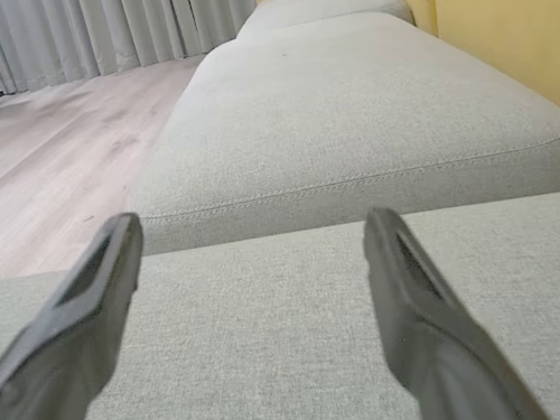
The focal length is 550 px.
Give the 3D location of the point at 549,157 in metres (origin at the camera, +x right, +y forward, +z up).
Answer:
(0.281, 0.593, 0.056)

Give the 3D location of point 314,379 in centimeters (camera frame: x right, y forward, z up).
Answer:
(1.6, 27.1, -8.1)

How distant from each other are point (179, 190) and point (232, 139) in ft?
0.373

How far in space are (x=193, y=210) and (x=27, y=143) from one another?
211.5 centimetres

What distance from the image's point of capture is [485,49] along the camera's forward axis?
1.069 meters

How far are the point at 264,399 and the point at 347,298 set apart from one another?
8.7 cm

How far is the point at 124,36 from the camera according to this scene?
11.947 feet

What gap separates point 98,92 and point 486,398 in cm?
341.0

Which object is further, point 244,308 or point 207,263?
point 207,263

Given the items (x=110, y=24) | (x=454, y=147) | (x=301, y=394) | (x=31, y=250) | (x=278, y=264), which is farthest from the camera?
(x=110, y=24)

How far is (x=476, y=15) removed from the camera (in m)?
1.103

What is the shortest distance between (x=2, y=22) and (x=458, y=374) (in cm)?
423.4

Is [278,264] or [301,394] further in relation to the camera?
[278,264]

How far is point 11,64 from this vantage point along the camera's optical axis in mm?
3741

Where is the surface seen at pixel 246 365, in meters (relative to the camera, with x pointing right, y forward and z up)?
(-0.017, 0.288, -0.080)

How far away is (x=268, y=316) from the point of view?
0.325 m

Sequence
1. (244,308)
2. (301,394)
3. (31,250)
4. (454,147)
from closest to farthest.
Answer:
(301,394) < (244,308) < (454,147) < (31,250)

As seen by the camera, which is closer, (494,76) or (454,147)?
(454,147)

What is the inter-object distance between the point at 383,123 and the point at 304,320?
1.293 ft

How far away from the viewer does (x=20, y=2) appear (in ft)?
11.681

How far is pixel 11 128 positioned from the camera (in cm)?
281.0

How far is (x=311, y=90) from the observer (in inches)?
32.10

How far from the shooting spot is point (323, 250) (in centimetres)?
40.1
